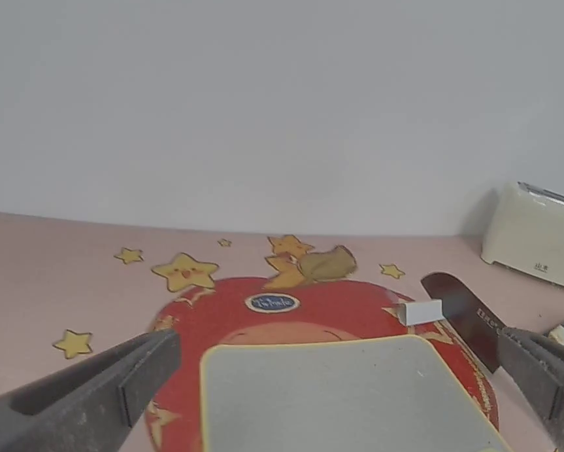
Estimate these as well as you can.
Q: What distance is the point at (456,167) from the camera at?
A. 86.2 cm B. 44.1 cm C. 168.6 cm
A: B
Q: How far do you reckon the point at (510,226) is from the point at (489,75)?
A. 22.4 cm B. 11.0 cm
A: A
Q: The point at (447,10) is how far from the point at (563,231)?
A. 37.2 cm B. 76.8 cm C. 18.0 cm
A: A
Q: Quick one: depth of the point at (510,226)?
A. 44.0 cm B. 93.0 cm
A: A
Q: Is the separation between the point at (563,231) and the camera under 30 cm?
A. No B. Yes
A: A
